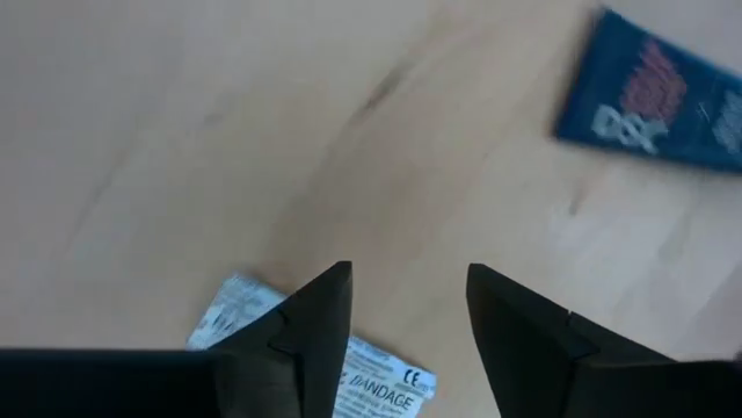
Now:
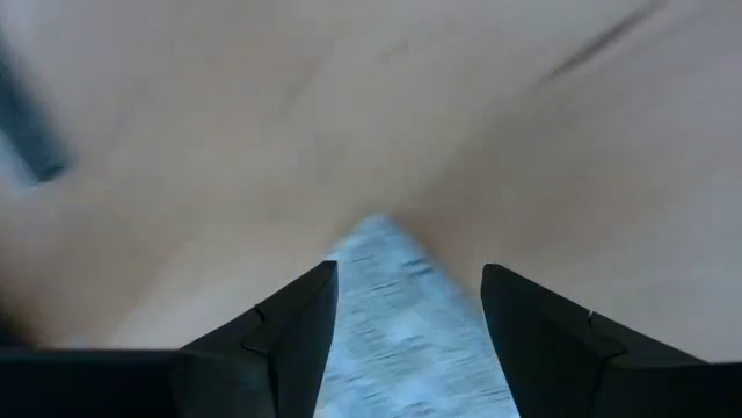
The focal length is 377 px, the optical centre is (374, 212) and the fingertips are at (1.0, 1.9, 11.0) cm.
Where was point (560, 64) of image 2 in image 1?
[362, 104]
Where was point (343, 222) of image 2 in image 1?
[208, 286]
